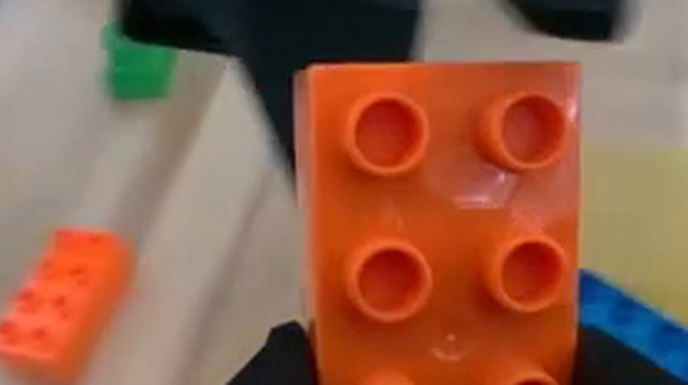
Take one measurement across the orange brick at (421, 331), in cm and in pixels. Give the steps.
Actual size ≈ 3.1 cm
Edge pixels: (311, 331), (577, 331)
Size in the image = 577 - 311 = 266 px
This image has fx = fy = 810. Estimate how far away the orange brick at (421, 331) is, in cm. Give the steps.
Distance from the camera = focal length * actual size / size in the image = 810 * 3.1 / 266 = 9.4 cm
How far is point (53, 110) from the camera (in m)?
0.436
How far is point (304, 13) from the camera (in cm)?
14.8
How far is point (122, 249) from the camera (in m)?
0.342
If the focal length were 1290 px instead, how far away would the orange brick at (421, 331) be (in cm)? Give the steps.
Distance from the camera = focal length * actual size / size in the image = 1290 * 3.1 / 266 = 15.0 cm
